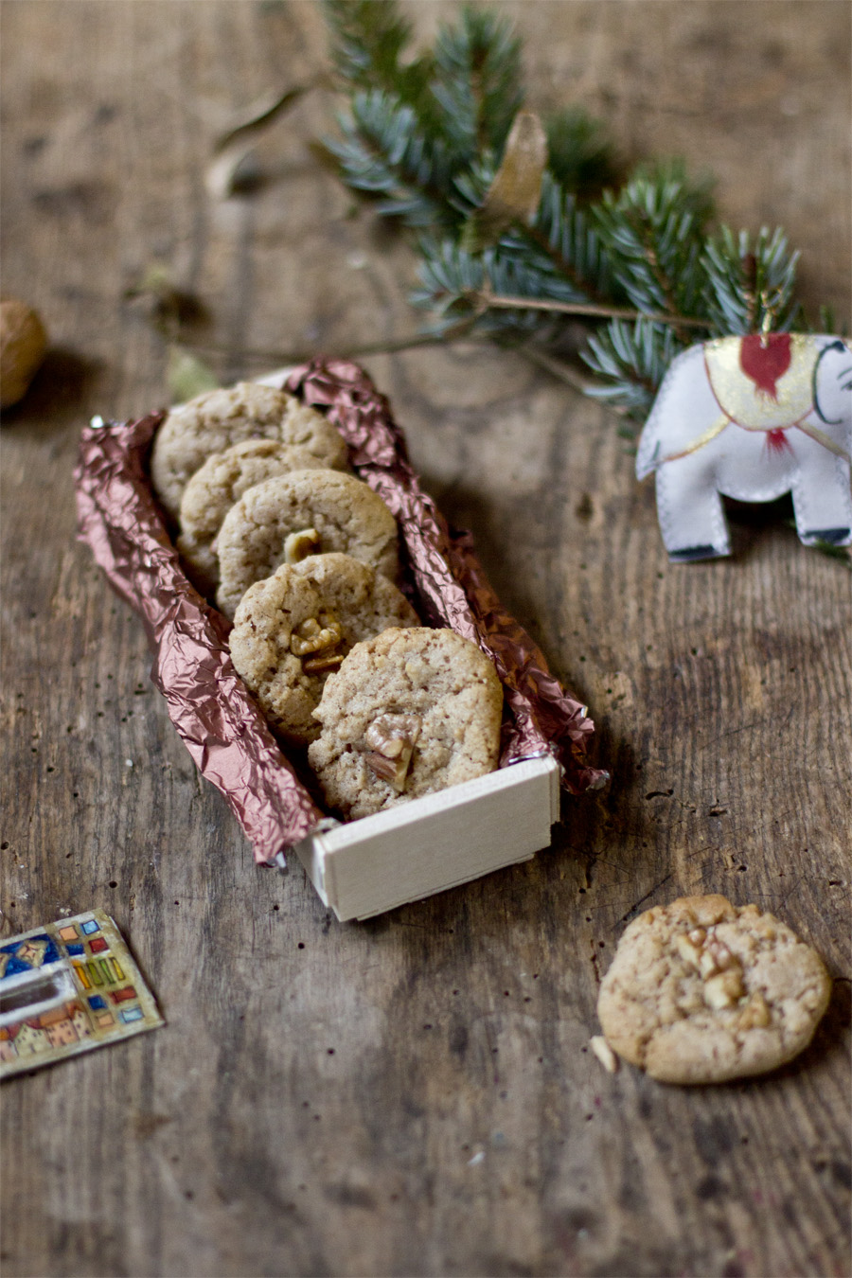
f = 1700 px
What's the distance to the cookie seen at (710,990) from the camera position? ~15.3 inches
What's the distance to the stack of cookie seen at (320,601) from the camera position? ~16.8 inches
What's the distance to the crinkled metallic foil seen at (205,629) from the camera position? ~16.9 inches
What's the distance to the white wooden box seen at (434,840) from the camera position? ~15.7 inches
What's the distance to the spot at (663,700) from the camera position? ~18.2 inches
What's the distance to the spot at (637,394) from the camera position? ~20.1 inches
